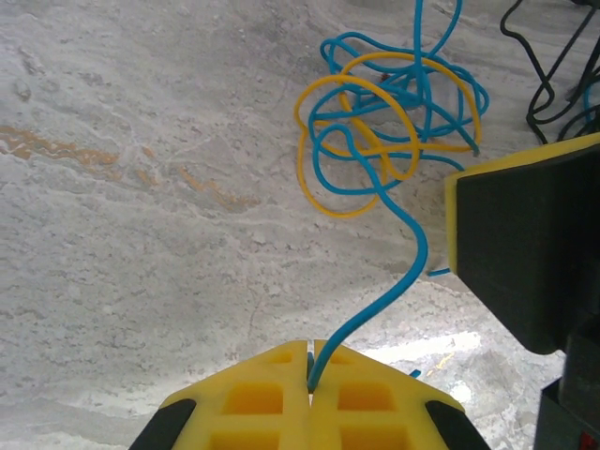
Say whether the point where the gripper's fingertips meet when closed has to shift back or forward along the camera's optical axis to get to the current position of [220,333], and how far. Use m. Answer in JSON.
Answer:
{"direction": "forward", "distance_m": 0.048}

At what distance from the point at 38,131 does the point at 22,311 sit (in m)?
0.07

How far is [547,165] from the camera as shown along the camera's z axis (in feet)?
0.28

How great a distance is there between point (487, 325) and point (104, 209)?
16.3 cm

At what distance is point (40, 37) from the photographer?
0.13 metres

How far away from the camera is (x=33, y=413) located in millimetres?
130

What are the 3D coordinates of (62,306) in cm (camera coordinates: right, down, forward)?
(-8.8, 2.9, 13.2)

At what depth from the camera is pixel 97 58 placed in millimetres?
134

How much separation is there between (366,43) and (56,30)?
117mm

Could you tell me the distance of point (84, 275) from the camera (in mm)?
133

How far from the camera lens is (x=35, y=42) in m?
0.13

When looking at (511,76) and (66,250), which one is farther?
(511,76)

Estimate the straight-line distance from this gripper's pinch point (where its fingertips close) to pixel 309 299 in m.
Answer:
0.05

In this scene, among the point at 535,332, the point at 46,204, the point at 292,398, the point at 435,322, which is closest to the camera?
the point at 292,398

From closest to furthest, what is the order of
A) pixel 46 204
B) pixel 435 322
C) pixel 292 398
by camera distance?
pixel 292 398, pixel 46 204, pixel 435 322

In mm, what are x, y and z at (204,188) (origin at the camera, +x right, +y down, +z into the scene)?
(-38, -14, 140)

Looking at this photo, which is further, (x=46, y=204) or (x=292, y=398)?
(x=46, y=204)

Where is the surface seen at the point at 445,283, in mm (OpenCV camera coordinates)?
(60, 25, 157)

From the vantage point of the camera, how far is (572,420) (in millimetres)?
75

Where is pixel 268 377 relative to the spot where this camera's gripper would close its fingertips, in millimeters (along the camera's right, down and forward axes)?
(-8, -5, -21)

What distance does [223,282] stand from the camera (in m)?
0.14

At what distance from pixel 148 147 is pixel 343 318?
0.329 ft

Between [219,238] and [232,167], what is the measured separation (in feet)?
0.09

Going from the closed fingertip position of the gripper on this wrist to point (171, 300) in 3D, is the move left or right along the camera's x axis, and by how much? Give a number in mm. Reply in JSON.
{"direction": "left", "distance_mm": 52}

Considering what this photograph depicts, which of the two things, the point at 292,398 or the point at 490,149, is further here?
the point at 490,149

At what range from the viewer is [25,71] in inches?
5.12
